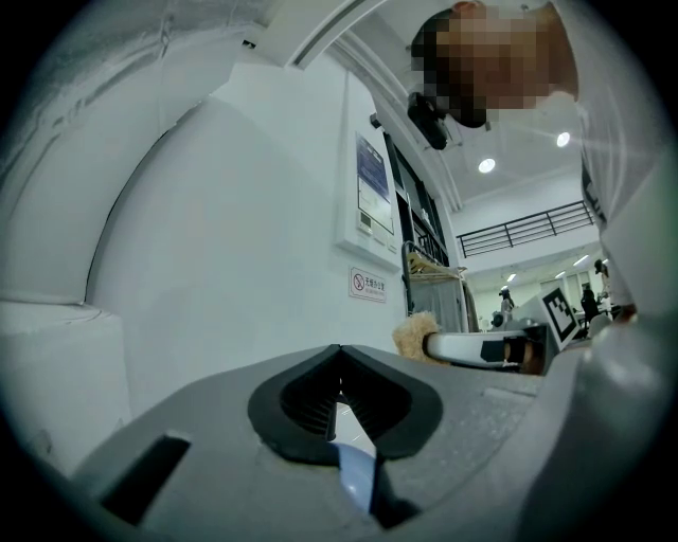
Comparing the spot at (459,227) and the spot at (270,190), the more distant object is the spot at (459,227).
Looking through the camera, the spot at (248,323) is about 12.3 inches away.
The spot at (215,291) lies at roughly 10.8 inches from the camera.
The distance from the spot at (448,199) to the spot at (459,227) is 39.4 inches.
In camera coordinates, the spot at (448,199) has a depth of 179.0 inches.
